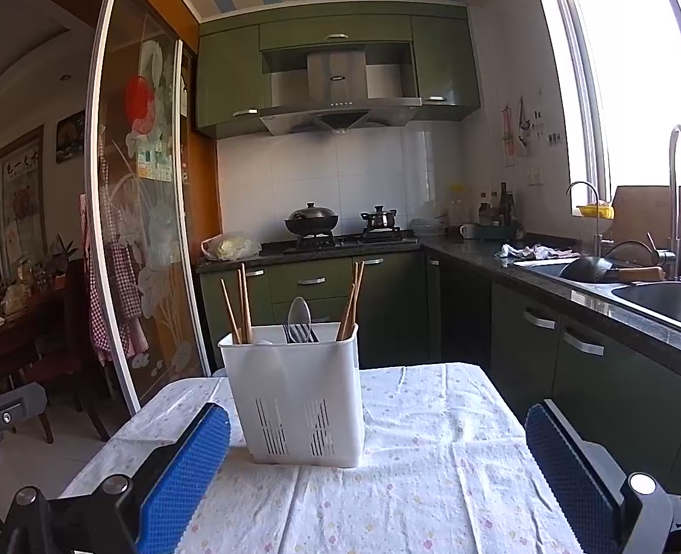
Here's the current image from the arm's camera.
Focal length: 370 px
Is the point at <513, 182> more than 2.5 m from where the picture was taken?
No.
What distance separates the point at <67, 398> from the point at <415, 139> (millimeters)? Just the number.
3172
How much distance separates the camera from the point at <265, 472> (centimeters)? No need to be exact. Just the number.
37
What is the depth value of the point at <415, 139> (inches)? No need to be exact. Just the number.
95
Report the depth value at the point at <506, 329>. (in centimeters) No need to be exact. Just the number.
99
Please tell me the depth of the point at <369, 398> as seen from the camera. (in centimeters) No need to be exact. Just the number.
53
